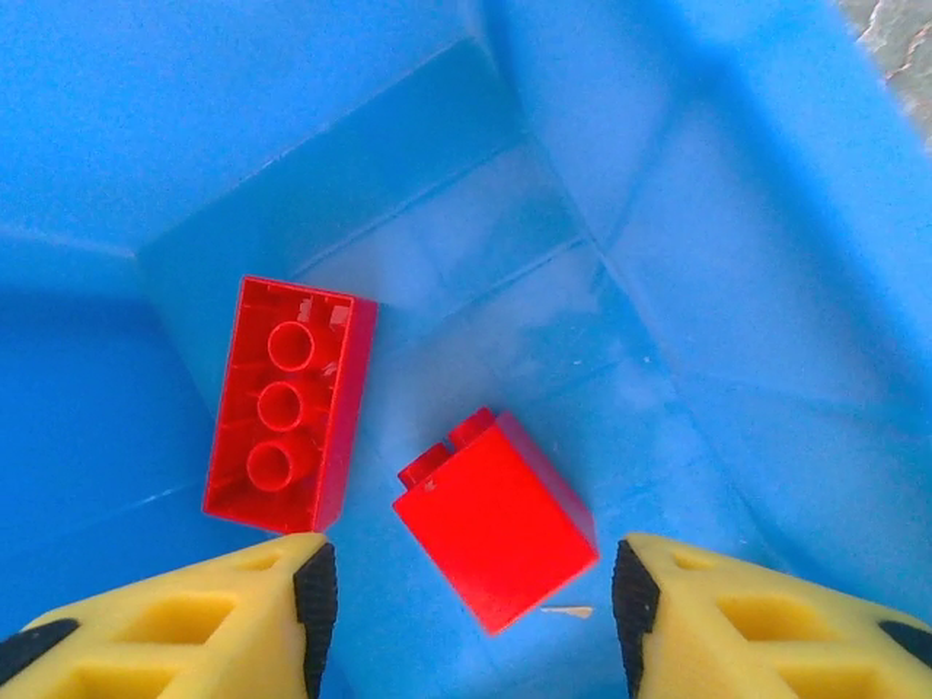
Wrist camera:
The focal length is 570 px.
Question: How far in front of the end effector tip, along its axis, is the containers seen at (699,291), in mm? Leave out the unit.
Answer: 18

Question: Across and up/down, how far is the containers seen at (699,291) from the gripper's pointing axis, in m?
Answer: right by 0.04, up by 0.04

